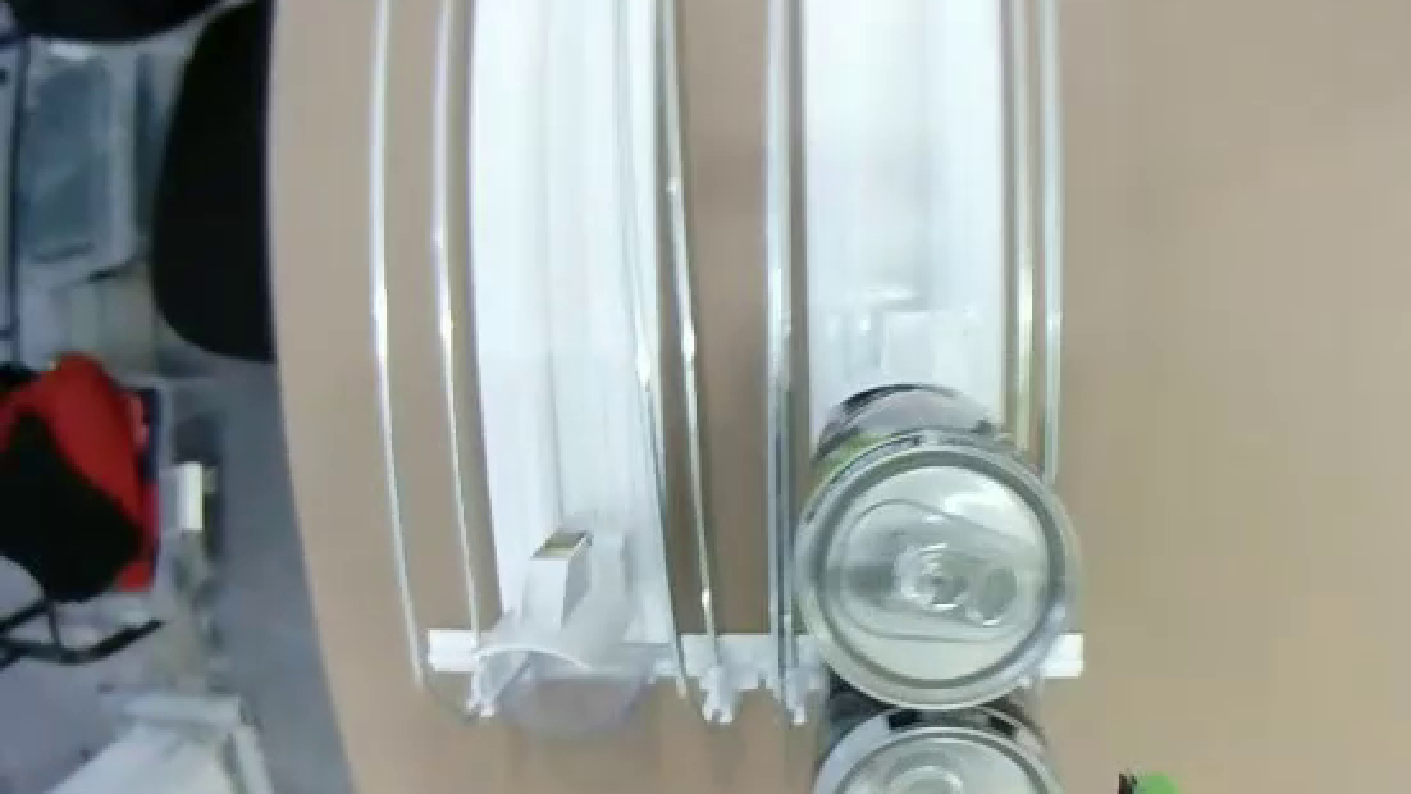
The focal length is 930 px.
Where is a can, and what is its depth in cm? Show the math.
Location: (935, 541)
Opposite edges: (796, 537), (1074, 558)
Apparent span = √((1074 − 796)² + (558 − 537)²) = 279 px
Physical span ≈ 5.4 cm
Depth = focal length × physical span / apparent span = 930 × 5.4 / 279 = 18.0 cm
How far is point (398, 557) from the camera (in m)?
0.336
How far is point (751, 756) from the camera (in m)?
0.352
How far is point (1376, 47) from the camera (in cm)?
27.0
